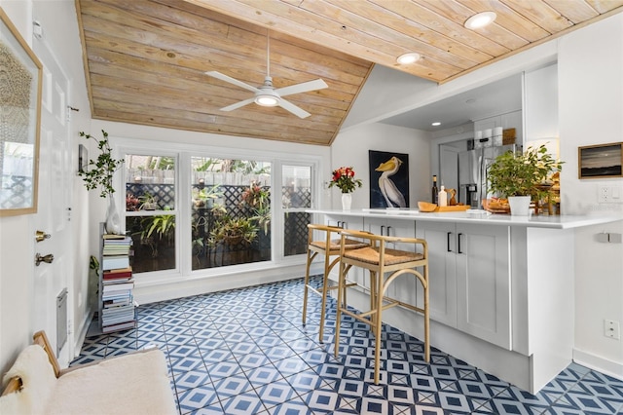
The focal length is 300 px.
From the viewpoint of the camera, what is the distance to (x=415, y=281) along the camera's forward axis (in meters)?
2.42

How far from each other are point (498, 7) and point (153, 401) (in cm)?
268

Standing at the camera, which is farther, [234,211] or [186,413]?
[234,211]

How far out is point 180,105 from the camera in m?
3.37

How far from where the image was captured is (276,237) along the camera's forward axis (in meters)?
4.41

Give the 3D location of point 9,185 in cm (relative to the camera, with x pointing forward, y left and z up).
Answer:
(98, 99, 7)

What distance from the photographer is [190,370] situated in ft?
6.77

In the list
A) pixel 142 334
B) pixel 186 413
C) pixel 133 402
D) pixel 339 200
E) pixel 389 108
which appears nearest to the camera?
pixel 133 402

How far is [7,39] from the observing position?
0.96 m

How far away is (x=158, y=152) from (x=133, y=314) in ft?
6.13

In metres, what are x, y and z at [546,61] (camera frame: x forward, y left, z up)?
(2.30, -1.81, 1.12)

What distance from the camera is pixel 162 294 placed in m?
3.54

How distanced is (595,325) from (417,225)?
1.32 m

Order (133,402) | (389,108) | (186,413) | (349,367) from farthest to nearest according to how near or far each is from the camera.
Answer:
(389,108), (349,367), (186,413), (133,402)

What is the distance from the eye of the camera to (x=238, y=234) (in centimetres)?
425

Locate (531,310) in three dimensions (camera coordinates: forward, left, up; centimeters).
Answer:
(177, -130, -61)

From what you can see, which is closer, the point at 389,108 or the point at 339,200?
the point at 389,108

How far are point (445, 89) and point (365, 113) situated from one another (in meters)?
1.18

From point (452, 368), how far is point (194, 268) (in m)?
3.13

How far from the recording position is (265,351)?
7.60 ft

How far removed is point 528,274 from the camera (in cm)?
175

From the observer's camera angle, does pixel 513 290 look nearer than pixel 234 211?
Yes

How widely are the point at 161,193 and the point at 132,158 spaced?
19.8 inches
